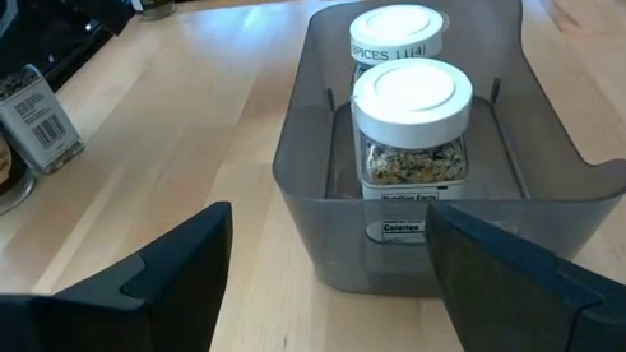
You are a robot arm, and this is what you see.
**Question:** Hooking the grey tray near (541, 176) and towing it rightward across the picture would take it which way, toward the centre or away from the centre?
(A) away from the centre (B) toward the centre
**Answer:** (A)

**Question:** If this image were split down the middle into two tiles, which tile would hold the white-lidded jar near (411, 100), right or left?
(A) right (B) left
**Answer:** (A)

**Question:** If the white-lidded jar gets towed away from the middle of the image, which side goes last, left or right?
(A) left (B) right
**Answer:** (A)

